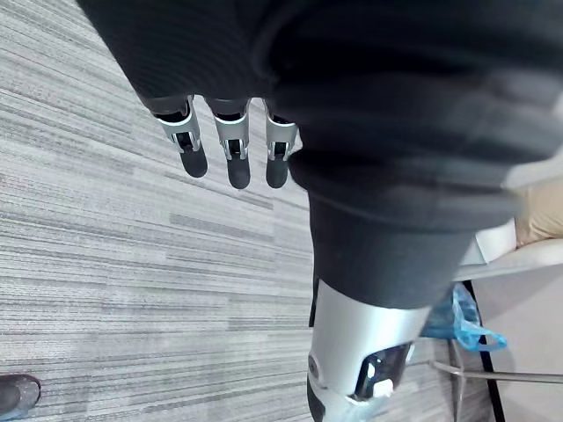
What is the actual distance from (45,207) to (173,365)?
0.431 meters

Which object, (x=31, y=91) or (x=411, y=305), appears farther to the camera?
(x=31, y=91)

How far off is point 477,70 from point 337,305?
0.056 metres

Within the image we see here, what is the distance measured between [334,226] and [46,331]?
66.4 centimetres

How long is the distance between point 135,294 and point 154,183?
27.6 cm

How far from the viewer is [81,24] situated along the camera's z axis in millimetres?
674

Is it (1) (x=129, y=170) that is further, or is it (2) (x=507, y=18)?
(1) (x=129, y=170)

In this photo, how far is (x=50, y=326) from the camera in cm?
50.0

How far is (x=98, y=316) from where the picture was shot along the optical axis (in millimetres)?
550

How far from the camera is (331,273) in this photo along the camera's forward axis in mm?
67

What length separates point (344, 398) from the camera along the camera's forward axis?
0.283 feet

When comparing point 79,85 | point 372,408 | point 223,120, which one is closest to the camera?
point 372,408

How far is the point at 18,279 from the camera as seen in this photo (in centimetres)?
48.9

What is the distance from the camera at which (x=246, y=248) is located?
81.3 cm

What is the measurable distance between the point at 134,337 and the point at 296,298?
18.56 inches

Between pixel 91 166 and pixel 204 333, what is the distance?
18.77 inches

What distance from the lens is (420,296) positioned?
6.6 cm

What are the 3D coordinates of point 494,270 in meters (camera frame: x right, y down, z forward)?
(0.964, 0.235, 1.236)

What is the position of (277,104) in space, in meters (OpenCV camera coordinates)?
(-0.002, -0.027, 0.061)

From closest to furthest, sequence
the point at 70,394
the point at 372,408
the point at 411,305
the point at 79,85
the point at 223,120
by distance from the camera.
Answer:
the point at 411,305 → the point at 372,408 → the point at 223,120 → the point at 70,394 → the point at 79,85

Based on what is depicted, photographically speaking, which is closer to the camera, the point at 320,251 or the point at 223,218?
the point at 320,251

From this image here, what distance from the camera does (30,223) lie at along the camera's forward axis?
52.0 cm

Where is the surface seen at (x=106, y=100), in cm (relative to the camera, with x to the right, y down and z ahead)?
(-45.2, -29.8, 66.6)
